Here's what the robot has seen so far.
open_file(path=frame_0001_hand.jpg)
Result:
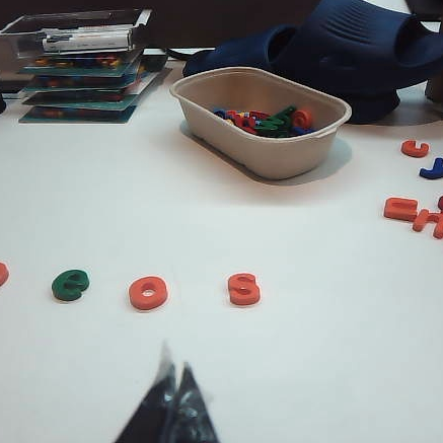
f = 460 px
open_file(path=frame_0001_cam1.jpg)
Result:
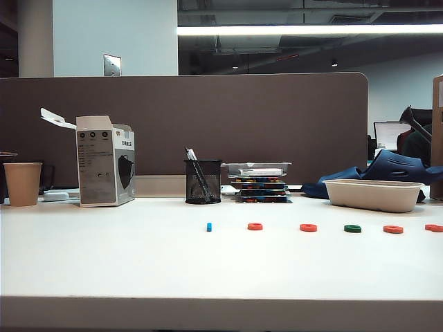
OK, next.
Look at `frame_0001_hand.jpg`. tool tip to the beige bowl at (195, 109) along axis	351 mm.
